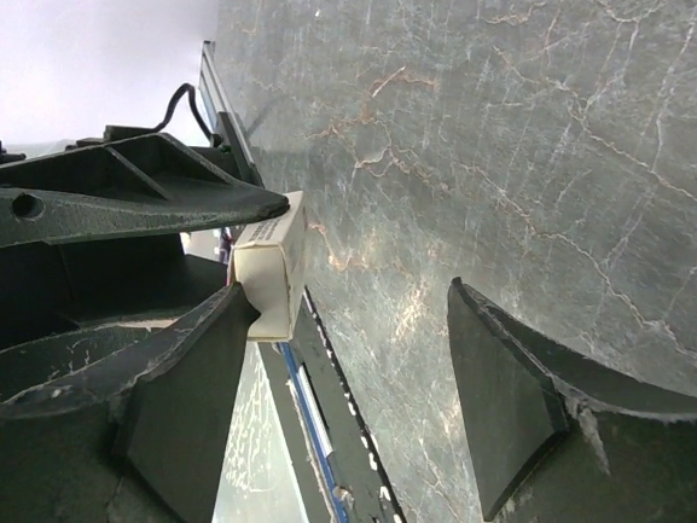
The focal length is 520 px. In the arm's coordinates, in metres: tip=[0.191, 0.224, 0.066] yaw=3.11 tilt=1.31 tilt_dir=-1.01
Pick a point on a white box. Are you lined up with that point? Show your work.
White box: at (266, 260)
Where the gripper would land if it went straight down: (510, 287)
Gap right in the image ≈ -0.005 m
Gap up in the image ≈ 0.010 m
Image right, in the arm's axes = (cos(yaw), sin(yaw)) = (cos(3.11), sin(3.11)) = (-1.000, 0.032)
Image up, in the arm's axes = (-sin(yaw), cos(yaw)) = (-0.032, -1.000)
Move = gap right × image right + gap up × image up = -0.005 × (-1.000, 0.032) + 0.010 × (-0.032, -1.000) = (0.005, -0.010) m
Goal = tip + move = (0.191, 0.224) + (0.005, -0.010) = (0.196, 0.214) m
Distance to move = √(0.005² + (-0.010)²) = 0.011 m
Lined up (within 0.02 m)? 0.011 < 0.02, so yes
